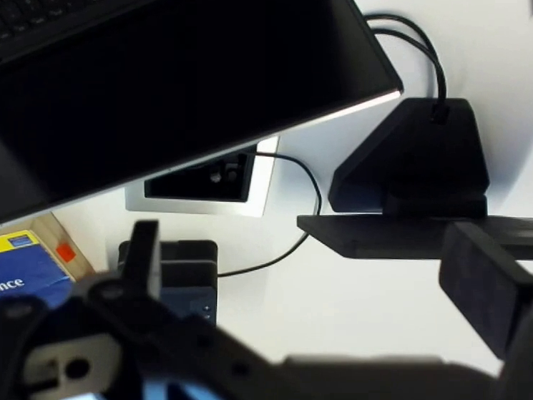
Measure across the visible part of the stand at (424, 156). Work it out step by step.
True size ≈ 13.7 cm
Edge pixels: (350, 155), (484, 158)
Size in pixels = √((484 − 350)² + (158 − 155)²) = 134 px
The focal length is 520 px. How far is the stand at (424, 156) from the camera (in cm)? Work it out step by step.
Distance from the camera = focal length × true size ÷ size in pixels = 520 × 13.7 ÷ 134 = 53.2 cm
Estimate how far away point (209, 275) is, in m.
0.588
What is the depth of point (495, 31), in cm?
46.8
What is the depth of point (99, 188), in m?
0.279
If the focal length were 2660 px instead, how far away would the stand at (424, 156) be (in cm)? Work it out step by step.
Distance from the camera = focal length × true size ÷ size in pixels = 2660 × 13.7 ÷ 134 = 272.0 cm
